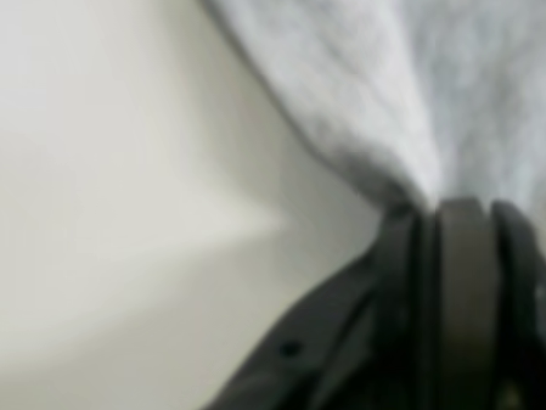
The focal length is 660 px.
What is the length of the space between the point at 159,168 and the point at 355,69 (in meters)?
0.043

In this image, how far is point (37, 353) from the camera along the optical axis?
139 millimetres

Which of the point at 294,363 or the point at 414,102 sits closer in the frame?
the point at 294,363

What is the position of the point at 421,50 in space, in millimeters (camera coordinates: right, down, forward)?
(29, -31, 132)

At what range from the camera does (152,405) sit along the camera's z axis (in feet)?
0.426

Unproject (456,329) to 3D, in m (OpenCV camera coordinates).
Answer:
(0.025, 0.017, 0.088)

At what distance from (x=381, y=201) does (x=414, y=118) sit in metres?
0.017

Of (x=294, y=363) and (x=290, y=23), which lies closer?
(x=294, y=363)

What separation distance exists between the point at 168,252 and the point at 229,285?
0.014 metres

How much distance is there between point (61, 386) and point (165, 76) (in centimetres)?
6.4

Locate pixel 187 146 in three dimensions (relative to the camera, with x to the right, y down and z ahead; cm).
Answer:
(-1.5, -1.1, 14.2)

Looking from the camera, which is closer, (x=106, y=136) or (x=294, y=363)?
(x=294, y=363)

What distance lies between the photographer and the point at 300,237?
0.131 meters

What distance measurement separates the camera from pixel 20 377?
13.8 cm

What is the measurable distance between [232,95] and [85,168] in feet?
0.106

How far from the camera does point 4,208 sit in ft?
0.487

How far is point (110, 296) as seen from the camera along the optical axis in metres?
0.138

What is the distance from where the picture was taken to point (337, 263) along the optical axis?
12.8 cm

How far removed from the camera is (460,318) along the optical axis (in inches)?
3.46

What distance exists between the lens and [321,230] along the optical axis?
13.0cm
